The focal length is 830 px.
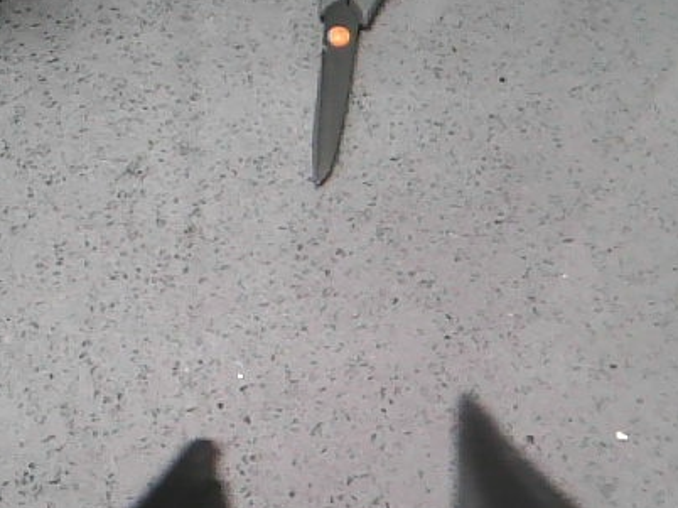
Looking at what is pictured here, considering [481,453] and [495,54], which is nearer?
[481,453]

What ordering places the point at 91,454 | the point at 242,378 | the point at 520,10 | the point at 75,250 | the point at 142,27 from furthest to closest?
the point at 520,10
the point at 142,27
the point at 75,250
the point at 242,378
the point at 91,454

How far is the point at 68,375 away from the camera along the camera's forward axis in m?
0.274

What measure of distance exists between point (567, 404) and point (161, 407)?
0.138 meters

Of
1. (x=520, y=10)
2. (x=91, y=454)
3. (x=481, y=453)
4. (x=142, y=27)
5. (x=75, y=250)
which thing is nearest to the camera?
(x=481, y=453)

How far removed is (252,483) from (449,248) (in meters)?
0.118

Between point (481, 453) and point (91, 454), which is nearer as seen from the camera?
point (481, 453)

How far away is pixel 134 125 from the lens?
1.107 feet

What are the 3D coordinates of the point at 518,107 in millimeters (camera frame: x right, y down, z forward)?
(79, -64, 367)

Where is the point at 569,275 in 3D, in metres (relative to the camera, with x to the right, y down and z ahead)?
(0.088, 0.008, 0.319)

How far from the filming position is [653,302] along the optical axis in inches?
12.42

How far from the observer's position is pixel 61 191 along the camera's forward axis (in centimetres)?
31.5

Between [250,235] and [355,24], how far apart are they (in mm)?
123

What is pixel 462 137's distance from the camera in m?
0.354

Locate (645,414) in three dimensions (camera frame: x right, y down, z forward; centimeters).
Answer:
(10.6, 5.5, 28.9)

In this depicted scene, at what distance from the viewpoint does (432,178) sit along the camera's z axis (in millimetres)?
339

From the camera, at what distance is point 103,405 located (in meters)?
0.269

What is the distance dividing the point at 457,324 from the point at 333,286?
4.8 cm

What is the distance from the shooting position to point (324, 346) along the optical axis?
290mm

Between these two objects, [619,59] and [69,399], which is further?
[619,59]

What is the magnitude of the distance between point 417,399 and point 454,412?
0.013 metres

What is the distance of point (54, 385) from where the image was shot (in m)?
0.271
